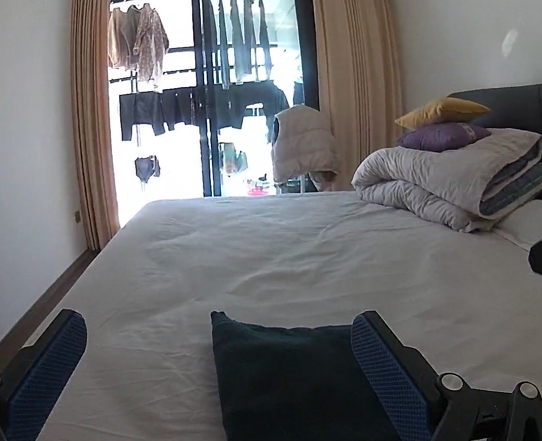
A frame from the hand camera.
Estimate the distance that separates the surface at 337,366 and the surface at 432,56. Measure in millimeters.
2687
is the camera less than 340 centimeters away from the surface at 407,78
yes
